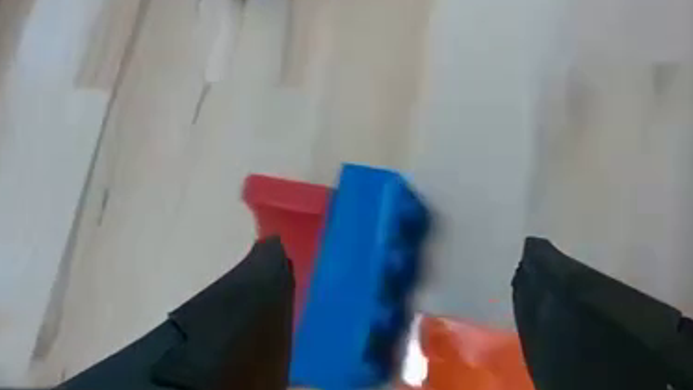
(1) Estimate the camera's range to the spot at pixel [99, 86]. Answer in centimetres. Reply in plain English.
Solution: The spot at pixel [99, 86] lies at roughly 26.1 cm from the camera.
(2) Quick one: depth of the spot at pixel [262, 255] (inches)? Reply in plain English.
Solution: The range from the camera to the spot at pixel [262, 255] is 3.9 in.
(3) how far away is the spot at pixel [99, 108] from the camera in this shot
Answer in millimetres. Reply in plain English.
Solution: The spot at pixel [99, 108] lies at roughly 257 mm from the camera.
